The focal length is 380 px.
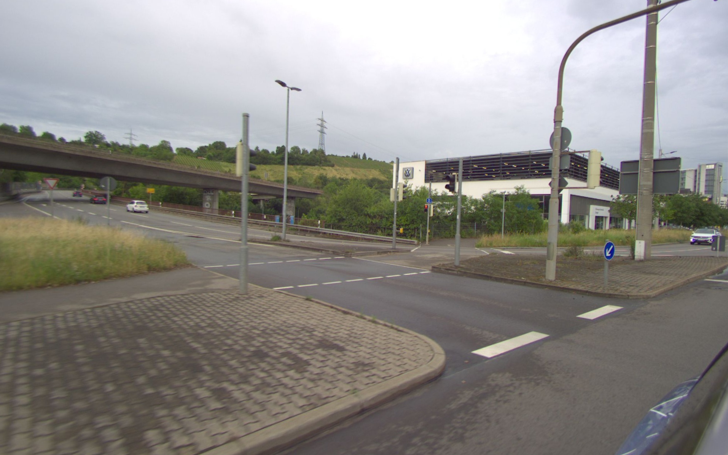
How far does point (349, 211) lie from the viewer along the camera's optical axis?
1274 inches

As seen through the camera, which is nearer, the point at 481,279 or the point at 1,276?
the point at 1,276

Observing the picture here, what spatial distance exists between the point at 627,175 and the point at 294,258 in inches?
622

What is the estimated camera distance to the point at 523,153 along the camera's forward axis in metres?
63.4

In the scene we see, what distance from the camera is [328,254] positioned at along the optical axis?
1485cm

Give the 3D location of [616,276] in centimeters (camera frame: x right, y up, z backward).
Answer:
(696, -129, -1053)

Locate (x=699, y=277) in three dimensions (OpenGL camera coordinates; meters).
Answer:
(9.84, -1.41, -11.22)

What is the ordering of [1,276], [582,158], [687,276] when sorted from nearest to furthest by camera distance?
1. [1,276]
2. [687,276]
3. [582,158]

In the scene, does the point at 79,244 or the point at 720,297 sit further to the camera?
the point at 79,244

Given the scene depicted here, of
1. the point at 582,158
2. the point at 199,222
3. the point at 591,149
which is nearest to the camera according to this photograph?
the point at 591,149

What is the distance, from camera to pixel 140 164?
256 ft

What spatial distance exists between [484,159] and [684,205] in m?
31.7

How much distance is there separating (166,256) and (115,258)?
1509mm

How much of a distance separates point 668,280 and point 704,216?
76.5m

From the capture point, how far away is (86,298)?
6.31 metres

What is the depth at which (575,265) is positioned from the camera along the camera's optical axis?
41.4ft

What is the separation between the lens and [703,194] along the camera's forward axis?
66.4 metres

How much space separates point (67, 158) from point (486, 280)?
79.6 metres

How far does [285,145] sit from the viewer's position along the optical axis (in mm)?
20342

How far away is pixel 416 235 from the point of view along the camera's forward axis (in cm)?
3056

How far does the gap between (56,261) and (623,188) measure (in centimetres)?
2133

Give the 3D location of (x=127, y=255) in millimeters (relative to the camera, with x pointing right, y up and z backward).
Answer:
(-5772, -657, -9157)

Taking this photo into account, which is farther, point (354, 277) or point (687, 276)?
point (687, 276)
